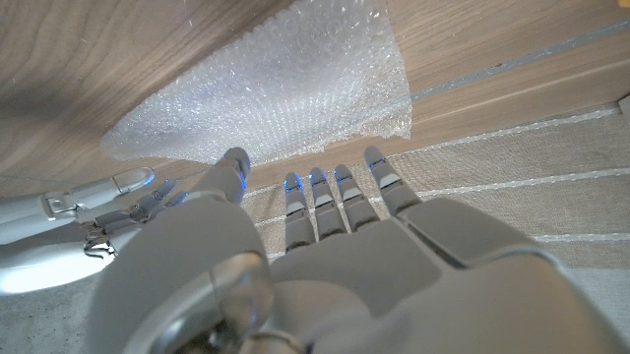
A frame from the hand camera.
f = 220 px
camera to pixel (484,151) distance pls
Report lengths in millimetres. Roughly is fine. Just the number. Answer: 508
What depth would a depth sensor at the camera report for pixel (105,244)? Report lengths in millimetres. Roughly is fine. Just the number. Answer: 213
Camera-to-bubble wrap near (286,89) range? Report lengths in millimetres. Roughly is fine. Just the number. Answer: 273
